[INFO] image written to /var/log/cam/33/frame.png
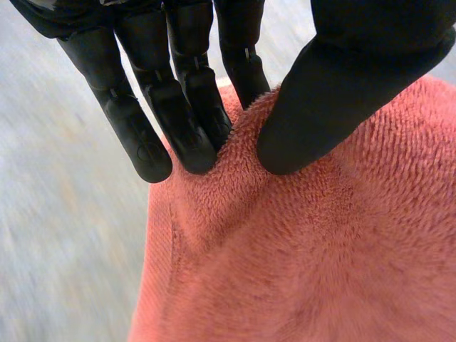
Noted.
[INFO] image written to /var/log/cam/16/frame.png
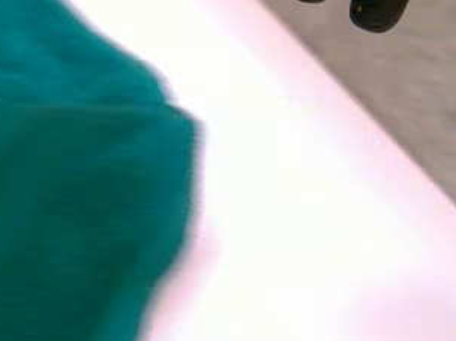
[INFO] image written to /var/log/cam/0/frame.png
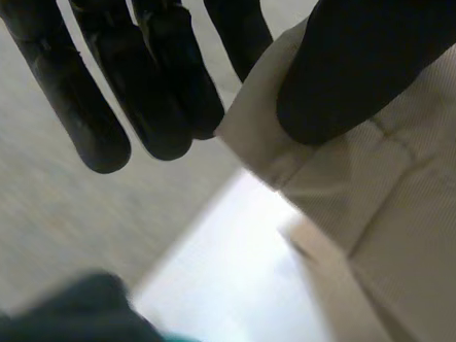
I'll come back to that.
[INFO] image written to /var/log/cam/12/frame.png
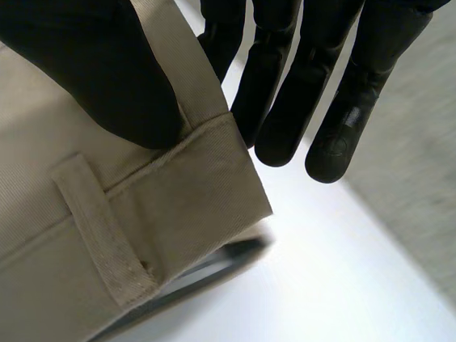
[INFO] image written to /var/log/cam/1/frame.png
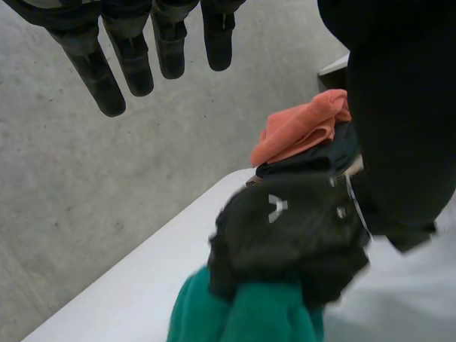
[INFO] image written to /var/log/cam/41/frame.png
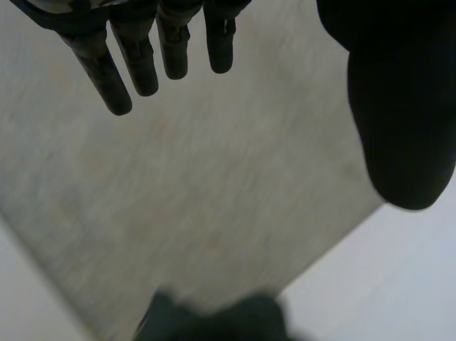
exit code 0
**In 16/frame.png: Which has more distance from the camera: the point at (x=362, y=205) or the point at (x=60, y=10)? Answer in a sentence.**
When the point at (x=60, y=10) and the point at (x=362, y=205) are compared by camera distance, the farther is the point at (x=362, y=205).

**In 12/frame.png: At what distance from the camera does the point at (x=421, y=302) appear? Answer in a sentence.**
The camera's distance to the point at (x=421, y=302) comes out to 492 millimetres.

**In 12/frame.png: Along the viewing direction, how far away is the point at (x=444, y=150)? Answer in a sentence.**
The range from the camera to the point at (x=444, y=150) is 533 millimetres.

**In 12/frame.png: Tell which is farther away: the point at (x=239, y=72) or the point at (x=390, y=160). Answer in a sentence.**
From the camera's viewpoint, the farther of the point at (x=239, y=72) and the point at (x=390, y=160) is the point at (x=239, y=72).

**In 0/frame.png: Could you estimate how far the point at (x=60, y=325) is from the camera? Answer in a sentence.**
The distance from the camera to the point at (x=60, y=325) is 331 millimetres.

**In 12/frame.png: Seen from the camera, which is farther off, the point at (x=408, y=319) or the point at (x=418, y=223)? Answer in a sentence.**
Given the point at (x=408, y=319) and the point at (x=418, y=223), the farther one from the lens is the point at (x=418, y=223).

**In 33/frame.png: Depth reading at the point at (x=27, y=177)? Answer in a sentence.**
The distance from the camera to the point at (x=27, y=177) is 548 millimetres.

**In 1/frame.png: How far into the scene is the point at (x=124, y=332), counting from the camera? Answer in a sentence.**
From the lens, the point at (x=124, y=332) is about 433 millimetres away.

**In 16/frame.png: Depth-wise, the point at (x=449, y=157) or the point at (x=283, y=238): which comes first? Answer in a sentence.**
Between the point at (x=449, y=157) and the point at (x=283, y=238), the lens is nearest to the point at (x=283, y=238).

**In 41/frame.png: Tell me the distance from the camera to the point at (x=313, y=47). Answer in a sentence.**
Measured from the camera, the point at (x=313, y=47) is 607 millimetres away.

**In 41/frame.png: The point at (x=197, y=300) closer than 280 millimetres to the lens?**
Nope

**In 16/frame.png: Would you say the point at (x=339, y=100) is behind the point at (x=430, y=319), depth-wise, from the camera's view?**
Yep

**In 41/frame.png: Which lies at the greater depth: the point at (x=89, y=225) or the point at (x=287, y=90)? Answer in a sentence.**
Measured from the camera, the farther of the point at (x=89, y=225) and the point at (x=287, y=90) is the point at (x=287, y=90).

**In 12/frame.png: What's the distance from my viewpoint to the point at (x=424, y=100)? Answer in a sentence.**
The point at (x=424, y=100) has a depth from the camera of 538 millimetres.

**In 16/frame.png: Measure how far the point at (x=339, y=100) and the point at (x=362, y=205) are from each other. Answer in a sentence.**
The vector from the point at (x=339, y=100) to the point at (x=362, y=205) has a length of 194 millimetres.

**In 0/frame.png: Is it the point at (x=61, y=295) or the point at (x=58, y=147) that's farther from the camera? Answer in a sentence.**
Of the point at (x=61, y=295) and the point at (x=58, y=147), the one sitting further away is the point at (x=58, y=147).

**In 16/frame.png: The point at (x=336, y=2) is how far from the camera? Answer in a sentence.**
The depth of the point at (x=336, y=2) is 705 millimetres.

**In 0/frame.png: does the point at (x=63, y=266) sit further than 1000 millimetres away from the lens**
Nope

